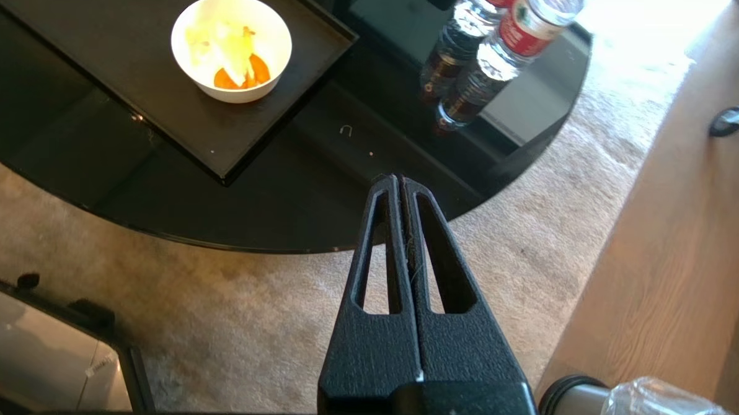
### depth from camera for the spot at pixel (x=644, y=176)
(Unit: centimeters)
111.6 centimeters

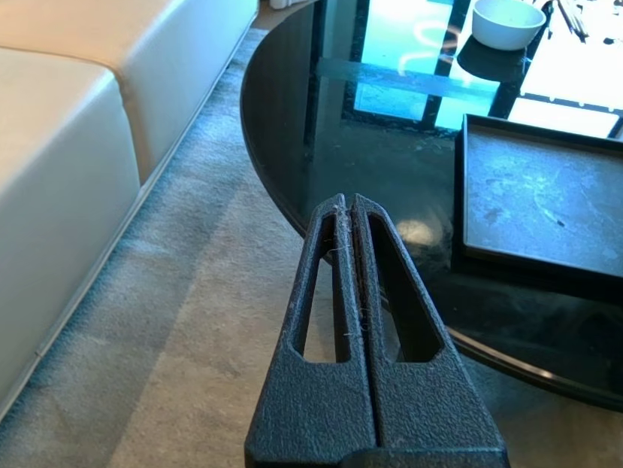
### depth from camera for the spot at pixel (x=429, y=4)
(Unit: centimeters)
95.3 centimeters

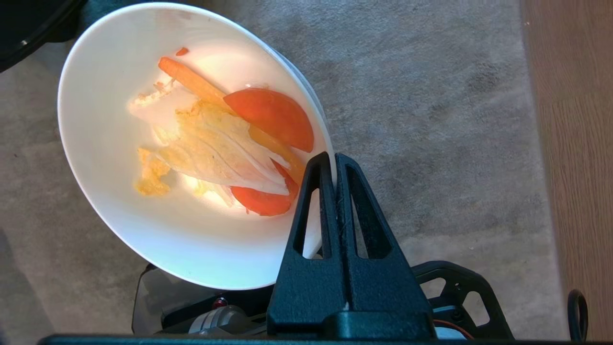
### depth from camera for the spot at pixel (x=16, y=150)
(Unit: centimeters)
83.7 centimeters

